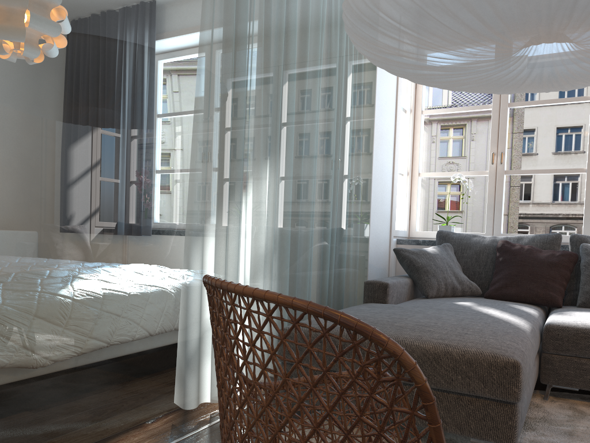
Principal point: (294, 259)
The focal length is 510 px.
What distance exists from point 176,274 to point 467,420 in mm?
1176

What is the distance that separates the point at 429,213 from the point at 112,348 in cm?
6261

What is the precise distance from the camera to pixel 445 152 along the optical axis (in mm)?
60220

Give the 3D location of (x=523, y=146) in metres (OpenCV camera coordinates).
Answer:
(25.07, -12.46, 55.91)

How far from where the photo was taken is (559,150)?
53563mm

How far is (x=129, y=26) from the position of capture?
1631mm

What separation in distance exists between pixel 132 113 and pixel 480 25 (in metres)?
1.13

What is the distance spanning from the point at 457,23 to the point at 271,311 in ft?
4.29

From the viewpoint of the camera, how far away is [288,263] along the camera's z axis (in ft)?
8.59

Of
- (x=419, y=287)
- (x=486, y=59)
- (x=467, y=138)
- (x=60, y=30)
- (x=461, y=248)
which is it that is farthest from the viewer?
(x=467, y=138)

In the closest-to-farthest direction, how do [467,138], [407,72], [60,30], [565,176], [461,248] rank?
1. [60,30]
2. [407,72]
3. [461,248]
4. [565,176]
5. [467,138]

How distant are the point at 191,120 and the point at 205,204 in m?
0.32

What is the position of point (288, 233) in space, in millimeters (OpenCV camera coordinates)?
(-34, -132, 2598)

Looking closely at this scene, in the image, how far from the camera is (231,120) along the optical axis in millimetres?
2131

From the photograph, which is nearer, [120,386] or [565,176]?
[120,386]

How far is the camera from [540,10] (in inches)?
57.0

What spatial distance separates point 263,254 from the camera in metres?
2.40

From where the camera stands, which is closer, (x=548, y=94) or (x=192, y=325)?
(x=192, y=325)

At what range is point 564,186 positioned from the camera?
175 ft

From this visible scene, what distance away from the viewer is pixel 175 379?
1.91 metres

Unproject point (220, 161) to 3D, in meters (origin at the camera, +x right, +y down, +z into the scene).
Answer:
(-0.30, -0.40, 2.08)

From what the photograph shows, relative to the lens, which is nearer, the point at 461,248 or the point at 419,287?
the point at 419,287

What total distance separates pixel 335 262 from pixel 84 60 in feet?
6.38
